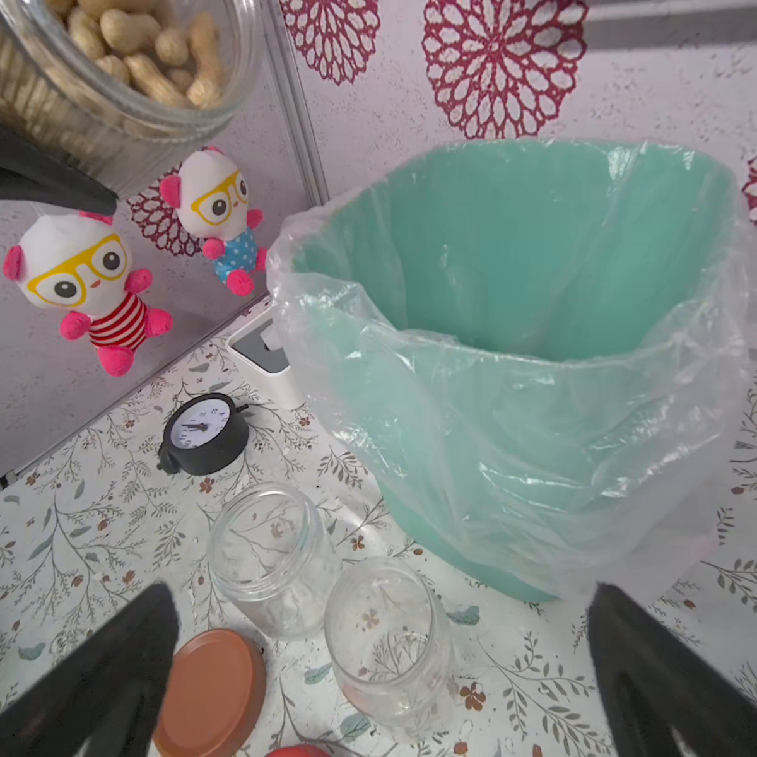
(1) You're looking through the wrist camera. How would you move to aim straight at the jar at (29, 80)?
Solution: Left by 11.8 cm; up by 10.5 cm.
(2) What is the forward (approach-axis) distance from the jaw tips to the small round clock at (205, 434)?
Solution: Approximately 34.1 cm.
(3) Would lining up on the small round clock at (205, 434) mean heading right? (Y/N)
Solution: N.
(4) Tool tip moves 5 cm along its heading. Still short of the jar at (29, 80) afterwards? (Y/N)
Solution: Y.
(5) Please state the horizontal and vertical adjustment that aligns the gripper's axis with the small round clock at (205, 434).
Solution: Left by 20.9 cm; down by 19.2 cm.
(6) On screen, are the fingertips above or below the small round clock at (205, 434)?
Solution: Below.
